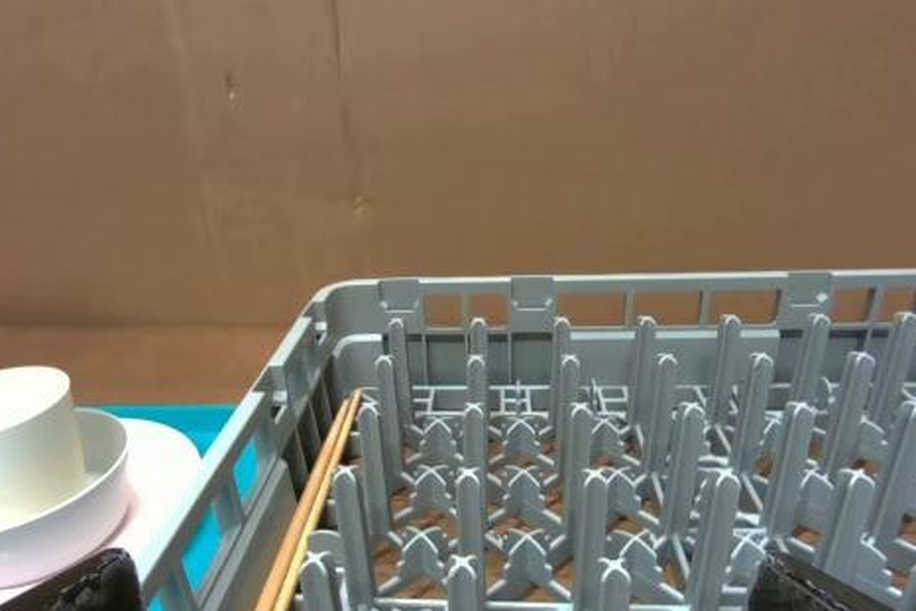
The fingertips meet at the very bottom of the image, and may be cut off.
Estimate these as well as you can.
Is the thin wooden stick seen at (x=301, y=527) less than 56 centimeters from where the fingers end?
yep

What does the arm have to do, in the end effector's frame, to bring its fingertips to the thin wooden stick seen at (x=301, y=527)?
7.5 centimeters left, then 15.2 centimeters down, then 19.4 centimeters forward

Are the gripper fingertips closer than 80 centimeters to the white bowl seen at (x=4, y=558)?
yep

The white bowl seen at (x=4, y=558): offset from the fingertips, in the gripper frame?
21.8 centimeters left, then 15.3 centimeters down, then 16.9 centimeters forward

